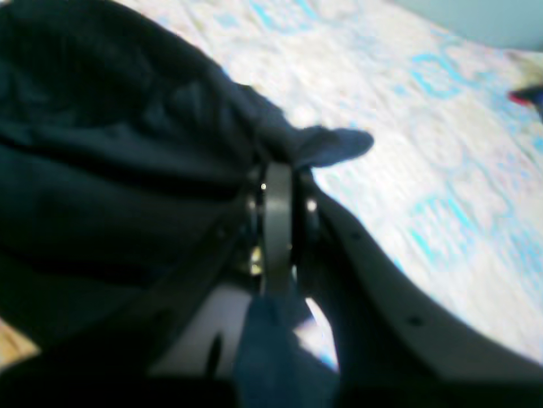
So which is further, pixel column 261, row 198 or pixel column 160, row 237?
pixel column 160, row 237
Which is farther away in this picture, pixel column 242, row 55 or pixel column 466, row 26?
pixel column 466, row 26
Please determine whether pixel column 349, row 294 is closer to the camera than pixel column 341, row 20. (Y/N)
Y
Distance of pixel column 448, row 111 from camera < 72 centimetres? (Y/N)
Y
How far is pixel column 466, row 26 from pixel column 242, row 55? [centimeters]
about 40.1 centimetres
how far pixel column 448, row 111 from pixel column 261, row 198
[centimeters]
about 44.4 centimetres
